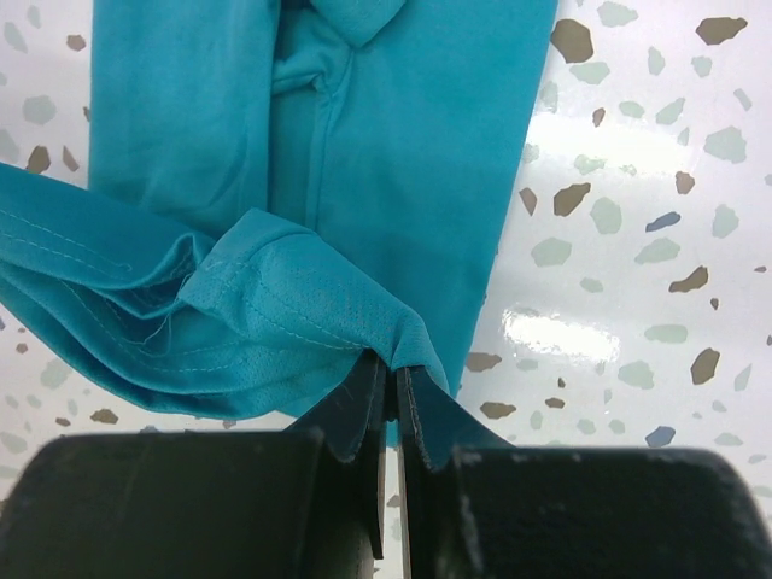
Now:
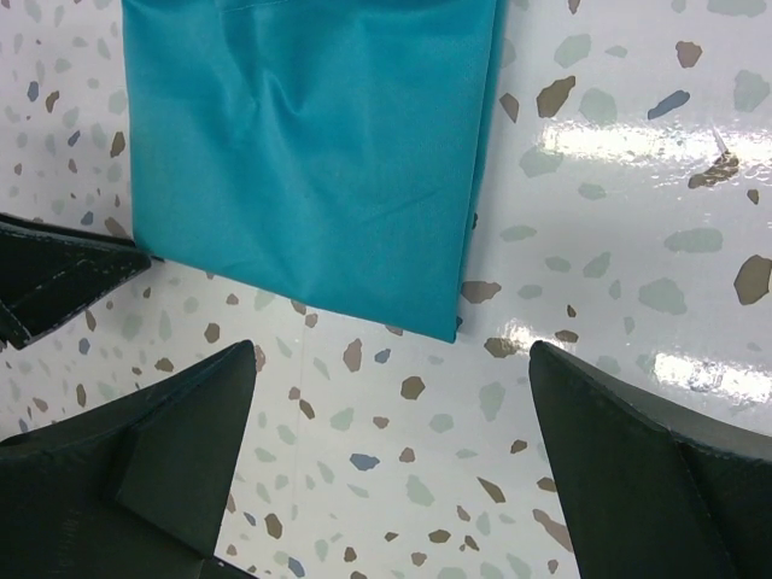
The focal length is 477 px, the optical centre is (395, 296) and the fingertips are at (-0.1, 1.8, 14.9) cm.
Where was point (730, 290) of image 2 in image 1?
[687, 372]
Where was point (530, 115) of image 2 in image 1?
[546, 211]
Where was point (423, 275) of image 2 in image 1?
[435, 350]
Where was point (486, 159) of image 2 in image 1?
[500, 245]
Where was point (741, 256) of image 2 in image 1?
[699, 347]
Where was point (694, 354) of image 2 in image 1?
[653, 420]
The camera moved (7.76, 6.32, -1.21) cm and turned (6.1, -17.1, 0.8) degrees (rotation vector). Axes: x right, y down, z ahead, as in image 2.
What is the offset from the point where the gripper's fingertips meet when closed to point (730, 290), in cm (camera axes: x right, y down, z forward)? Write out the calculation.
Match in image 1: (687, 372)
Lens distortion: small
With the camera's turn undone = (687, 372) rotated by (-6.1, 17.1, -0.8) degrees = (951, 450)
Parallax in x = 951 − 730 = 221 px
Pixels from centre = 951 − 395 = 556 px
Depth = (focal length × move right − pixels from centre × move ahead) ÷ parallax = (477 × 7.76 − 556 × (-1.21)) ÷ 221 = (3701.52 − (-672.76)) ÷ 221 = 4374.28 ÷ 221 = 19.8 cm
Right of the camera ≈ 14.1 cm
Down from the camera ≈ -0.3 cm
Offset = (right, down, depth) − fingertips = (14.1, -0.3, 19.8) − (-0.1, 1.8, 14.9) = (14.2, -2.1, 4.9) cm
Would closing now pinch that exact spot? no
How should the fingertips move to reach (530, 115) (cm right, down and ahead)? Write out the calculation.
Match in image 1: (546, 211)
Lens distortion: small
With the camera's turn undone = (546, 211) rotated by (-6.1, 17.1, -0.8) degrees = (720, 250)
Parallax in x = 720 − 530 = 190 px
Pixels from centre = 720 − 395 = 325 px
Depth = (focal length × move right − pixels from centre × move ahead) ÷ parallax = (477 × 7.76 − 325 × (-1.21)) ÷ 190 = (3701.52 − (-393.25)) ÷ 190 = 4094.77 ÷ 190 = 21.6 cm
Right of the camera = (x − centre x) × depth ÷ focal length = (530 − 395) × 21.6 ÷ 477 = 6.1 cm
Down from the camera = (y − centre y) × depth ÷ focal length = (115 − 296) × 21.6 ÷ 477 = -8.2 cm
Offset = (right, down, depth) − fingertips = (6.1, -8.2, 21.6) − (-0.1, 1.8, 14.9) = (6.2, -10.0, 6.7) cm
Would closing now pinch that exact spot? no
